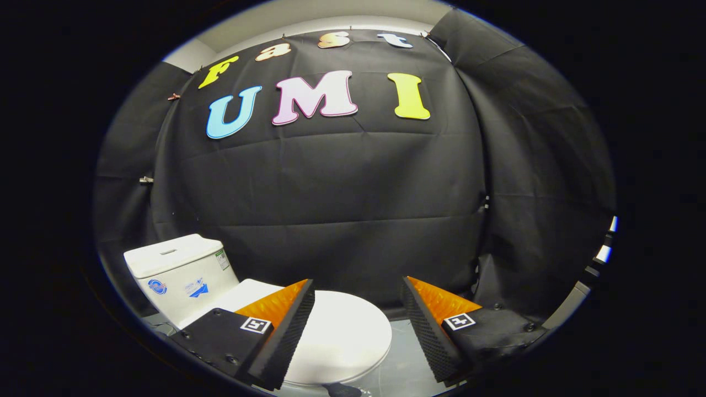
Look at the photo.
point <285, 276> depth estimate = 663 millimetres
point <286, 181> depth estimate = 631 millimetres
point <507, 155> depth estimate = 511 millimetres
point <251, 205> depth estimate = 629 millimetres
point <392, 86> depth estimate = 603 millimetres
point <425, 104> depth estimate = 616 millimetres
